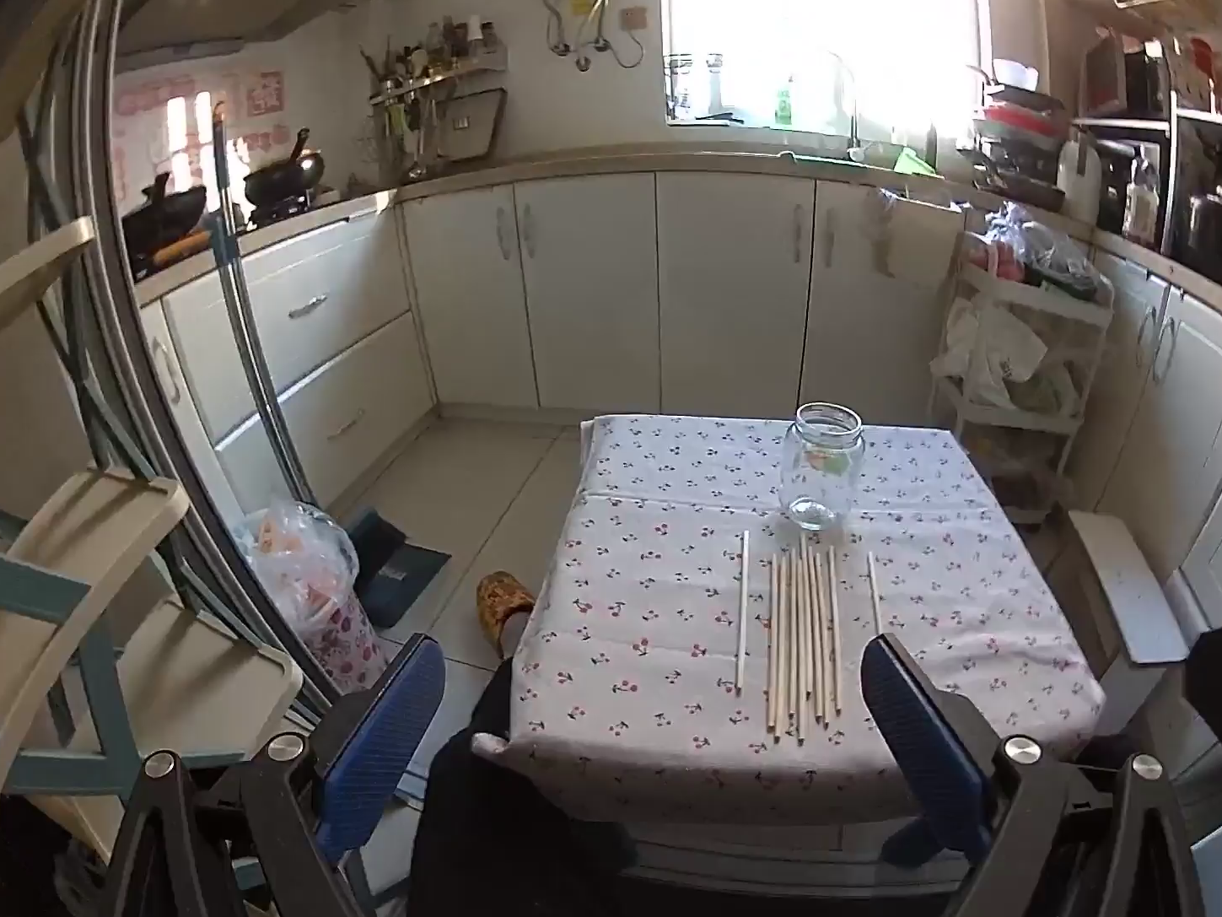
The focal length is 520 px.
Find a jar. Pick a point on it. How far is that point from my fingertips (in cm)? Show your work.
Where the fingertips would meet: pixel (648, 628), depth ≈ 13.1 cm
Jar: pixel (824, 441), depth ≈ 48.5 cm
Forward = object depth - fingertip depth = 48.5 - 13.1 = 35.4 cm
Right of the fingertips ≈ 17.0 cm
Down from the fingertips ≈ -8.5 cm
Distance = √(forward² + right² + down²) = √(35.4² + 17.0² + (-8.5)²) = 40.2 cm
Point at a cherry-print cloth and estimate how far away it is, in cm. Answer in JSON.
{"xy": [627, 723], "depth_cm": 36.9}
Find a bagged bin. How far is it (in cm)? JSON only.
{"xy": [295, 547], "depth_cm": 70.5}
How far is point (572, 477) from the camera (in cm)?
142.5
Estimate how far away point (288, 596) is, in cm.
64.8
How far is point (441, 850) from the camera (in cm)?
31.8
